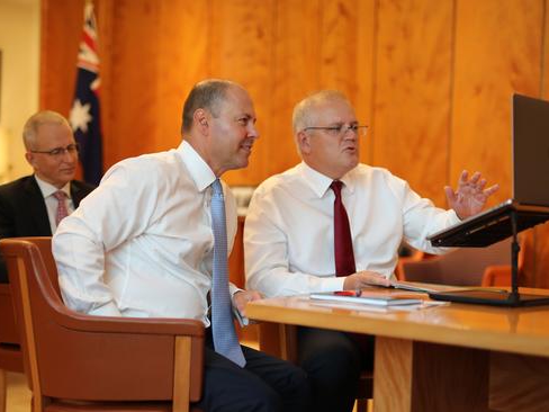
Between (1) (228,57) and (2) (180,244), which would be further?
(1) (228,57)

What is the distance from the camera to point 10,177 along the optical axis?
31.5 feet

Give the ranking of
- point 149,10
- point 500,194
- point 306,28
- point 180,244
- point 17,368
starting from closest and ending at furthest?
point 180,244 < point 17,368 < point 500,194 < point 306,28 < point 149,10

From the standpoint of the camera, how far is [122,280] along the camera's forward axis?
97.3 inches

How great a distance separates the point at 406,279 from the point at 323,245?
7.69ft

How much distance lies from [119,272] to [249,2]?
17.9 feet

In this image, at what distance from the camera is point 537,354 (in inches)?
64.7

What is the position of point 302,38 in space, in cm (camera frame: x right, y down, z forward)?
(22, -136, 718)

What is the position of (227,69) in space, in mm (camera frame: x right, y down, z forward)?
(-408, -1193, 7692)

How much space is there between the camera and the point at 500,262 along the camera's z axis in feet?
18.1

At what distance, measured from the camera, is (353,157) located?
3.32 meters

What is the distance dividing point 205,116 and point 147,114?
587 centimetres

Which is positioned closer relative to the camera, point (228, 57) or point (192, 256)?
point (192, 256)

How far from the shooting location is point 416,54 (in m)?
6.29

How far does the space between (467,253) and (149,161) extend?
357 centimetres

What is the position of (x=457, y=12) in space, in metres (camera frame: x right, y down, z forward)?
(1.25, -1.32, 6.05)

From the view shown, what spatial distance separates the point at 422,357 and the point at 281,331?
856 millimetres

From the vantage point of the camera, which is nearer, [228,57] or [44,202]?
[44,202]

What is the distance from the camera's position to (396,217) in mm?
3381

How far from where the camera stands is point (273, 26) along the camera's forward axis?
7.40 meters

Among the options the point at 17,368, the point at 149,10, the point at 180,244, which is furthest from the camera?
the point at 149,10

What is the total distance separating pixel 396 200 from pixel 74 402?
1.60 m

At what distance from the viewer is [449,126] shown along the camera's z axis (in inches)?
240
